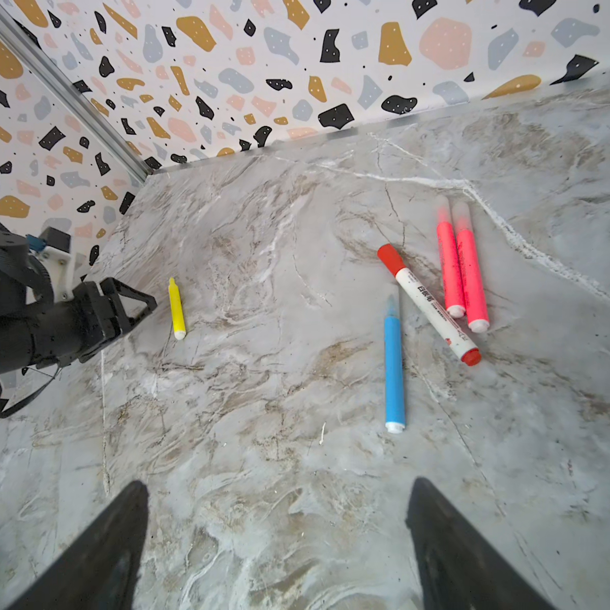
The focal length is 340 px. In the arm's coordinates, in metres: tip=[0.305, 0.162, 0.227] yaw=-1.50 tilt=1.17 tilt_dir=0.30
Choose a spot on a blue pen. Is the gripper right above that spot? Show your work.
Blue pen: at (393, 369)
Going straight down, the gripper lands at: (418, 552)
Offset right in the image ≈ 0.011 m (as if seen from straight overhead; perspective puts the point's pixel left of the landing spot)
Offset up in the image ≈ 0.123 m
Image right, in the arm's axes = (cos(yaw), sin(yaw)) = (cos(-1.50), sin(-1.50)) = (0.071, -0.997)
Image up, in the arm's axes = (-sin(yaw), cos(yaw)) = (0.997, 0.071)
Move = offset right · image right + offset up · image up = 0.011 · (0.071, -0.997) + 0.123 · (0.997, 0.071) = (0.123, -0.002) m
Goal = tip + move = (0.305, 0.162) + (0.123, -0.002) = (0.428, 0.160) m
Length of the move = √(0.123² + (-0.002)²) = 0.123 m
Lined up (within 0.02 m)? 0.123 ≥ 0.02, so no
